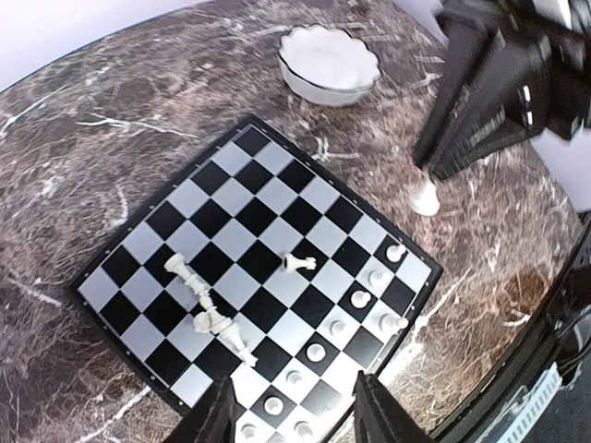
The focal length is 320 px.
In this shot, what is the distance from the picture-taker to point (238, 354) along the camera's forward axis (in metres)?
0.26

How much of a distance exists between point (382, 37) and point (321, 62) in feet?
0.56

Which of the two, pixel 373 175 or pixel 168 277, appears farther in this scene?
pixel 373 175

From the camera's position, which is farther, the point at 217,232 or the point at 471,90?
the point at 217,232

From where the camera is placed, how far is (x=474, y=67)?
12.3cm

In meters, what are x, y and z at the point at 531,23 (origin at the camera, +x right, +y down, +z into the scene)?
(0.120, -0.098, 0.102)

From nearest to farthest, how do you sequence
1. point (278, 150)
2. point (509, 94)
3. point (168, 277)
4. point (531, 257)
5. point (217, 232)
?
1. point (509, 94)
2. point (168, 277)
3. point (217, 232)
4. point (278, 150)
5. point (531, 257)

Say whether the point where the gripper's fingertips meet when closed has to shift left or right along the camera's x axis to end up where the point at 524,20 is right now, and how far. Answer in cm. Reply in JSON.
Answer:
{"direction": "right", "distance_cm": 11.4}

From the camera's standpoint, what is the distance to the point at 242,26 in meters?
0.44

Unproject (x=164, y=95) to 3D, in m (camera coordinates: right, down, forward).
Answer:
(-0.159, -0.165, 0.368)

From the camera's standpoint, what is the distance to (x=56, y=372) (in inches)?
9.27

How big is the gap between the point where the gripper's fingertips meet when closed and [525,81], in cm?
15.8

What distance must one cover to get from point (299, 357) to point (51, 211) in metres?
0.31

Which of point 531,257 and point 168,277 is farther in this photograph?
point 531,257

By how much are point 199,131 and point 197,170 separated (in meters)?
0.07

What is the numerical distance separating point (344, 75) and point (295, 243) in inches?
10.42

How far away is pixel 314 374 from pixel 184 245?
0.17 metres

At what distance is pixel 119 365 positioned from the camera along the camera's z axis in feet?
0.83

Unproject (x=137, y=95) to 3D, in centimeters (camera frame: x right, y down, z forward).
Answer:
(-19.8, -16.7, 36.2)

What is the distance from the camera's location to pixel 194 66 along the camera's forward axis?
0.39m

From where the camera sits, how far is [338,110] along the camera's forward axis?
1.298ft

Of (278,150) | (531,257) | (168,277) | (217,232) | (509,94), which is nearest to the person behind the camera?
(509,94)

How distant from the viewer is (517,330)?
0.32 metres

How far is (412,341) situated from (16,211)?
0.48 meters

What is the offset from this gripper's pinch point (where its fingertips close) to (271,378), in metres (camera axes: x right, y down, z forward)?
(-0.016, 0.083, 0.163)

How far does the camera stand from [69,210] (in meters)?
0.30

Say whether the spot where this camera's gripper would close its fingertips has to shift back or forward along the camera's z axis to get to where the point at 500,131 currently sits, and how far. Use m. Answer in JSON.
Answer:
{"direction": "forward", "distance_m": 0.049}
